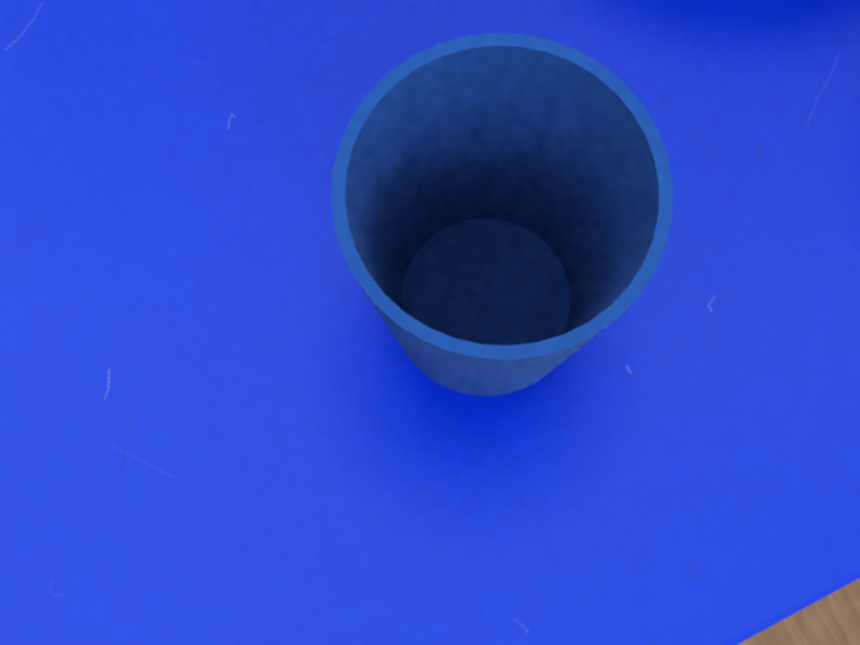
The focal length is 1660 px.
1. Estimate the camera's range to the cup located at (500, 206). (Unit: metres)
~0.439m
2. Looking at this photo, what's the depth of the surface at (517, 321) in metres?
~0.440m
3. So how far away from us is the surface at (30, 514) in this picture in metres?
~0.432m
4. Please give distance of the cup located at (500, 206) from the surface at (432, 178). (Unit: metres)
~0.032m
